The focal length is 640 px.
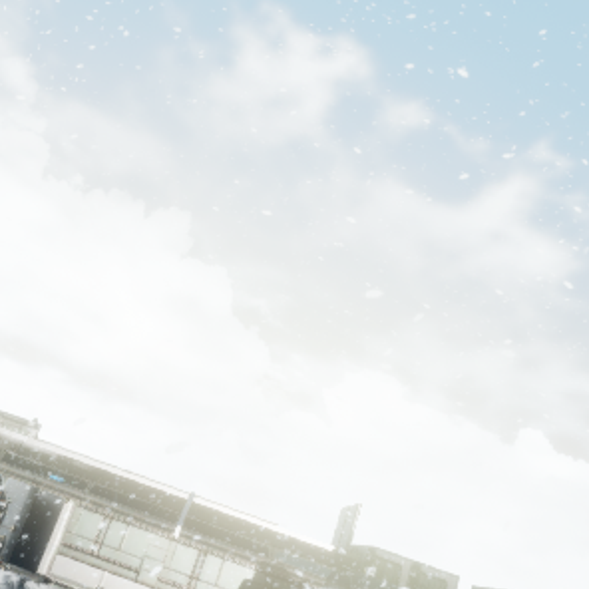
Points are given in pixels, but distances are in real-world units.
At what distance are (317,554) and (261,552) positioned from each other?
4604mm

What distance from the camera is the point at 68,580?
20.2m

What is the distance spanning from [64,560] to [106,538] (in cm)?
160

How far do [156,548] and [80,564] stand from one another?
268 cm

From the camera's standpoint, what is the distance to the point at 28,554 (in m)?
20.4

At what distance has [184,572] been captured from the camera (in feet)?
68.6

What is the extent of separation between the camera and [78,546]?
20.7 m

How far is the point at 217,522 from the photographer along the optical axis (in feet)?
78.4

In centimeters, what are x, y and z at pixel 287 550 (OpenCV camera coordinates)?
(-36, 1015, 2376)

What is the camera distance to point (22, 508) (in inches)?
817

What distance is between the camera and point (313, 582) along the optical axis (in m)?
21.9

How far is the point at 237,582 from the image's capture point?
2108cm

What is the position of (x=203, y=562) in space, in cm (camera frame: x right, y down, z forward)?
(-324, 962, 2116)

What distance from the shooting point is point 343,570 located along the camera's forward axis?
78.1 feet

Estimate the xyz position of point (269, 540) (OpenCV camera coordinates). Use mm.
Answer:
(-1060, 9871, 23972)
